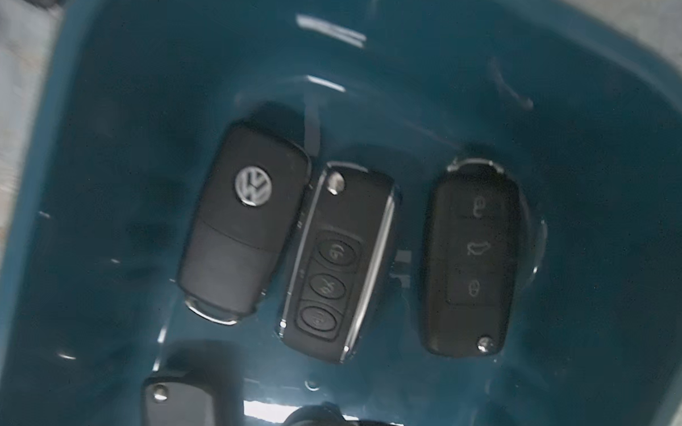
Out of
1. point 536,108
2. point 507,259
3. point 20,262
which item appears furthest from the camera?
point 507,259

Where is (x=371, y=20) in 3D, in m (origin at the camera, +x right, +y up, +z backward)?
(0.008, 0.048, -0.111)

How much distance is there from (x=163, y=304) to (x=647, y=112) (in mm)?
167

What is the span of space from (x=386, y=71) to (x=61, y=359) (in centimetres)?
13.4

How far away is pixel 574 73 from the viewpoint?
0.315 ft

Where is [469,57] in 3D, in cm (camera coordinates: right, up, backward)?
(3.5, 3.9, -11.0)

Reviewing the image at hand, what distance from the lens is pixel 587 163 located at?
11.9 centimetres

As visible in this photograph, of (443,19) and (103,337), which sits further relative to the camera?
(103,337)

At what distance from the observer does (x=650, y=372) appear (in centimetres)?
9.4

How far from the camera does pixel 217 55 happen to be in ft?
0.419

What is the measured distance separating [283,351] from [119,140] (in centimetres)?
9.4

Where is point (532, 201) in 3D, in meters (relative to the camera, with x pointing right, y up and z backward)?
(0.074, 0.003, -0.148)

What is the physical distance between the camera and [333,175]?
136mm

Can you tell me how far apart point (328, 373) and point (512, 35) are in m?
0.128

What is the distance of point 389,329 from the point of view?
0.509 ft

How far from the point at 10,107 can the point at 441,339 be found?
0.189 m

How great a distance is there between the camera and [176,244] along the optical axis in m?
0.151

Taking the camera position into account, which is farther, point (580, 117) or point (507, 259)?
point (507, 259)

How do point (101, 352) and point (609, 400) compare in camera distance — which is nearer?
point (609, 400)

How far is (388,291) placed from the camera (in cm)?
15.4

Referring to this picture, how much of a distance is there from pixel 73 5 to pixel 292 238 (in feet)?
0.267

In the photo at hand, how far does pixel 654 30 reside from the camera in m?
0.154

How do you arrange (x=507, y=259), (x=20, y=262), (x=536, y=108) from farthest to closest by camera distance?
(x=507, y=259)
(x=536, y=108)
(x=20, y=262)
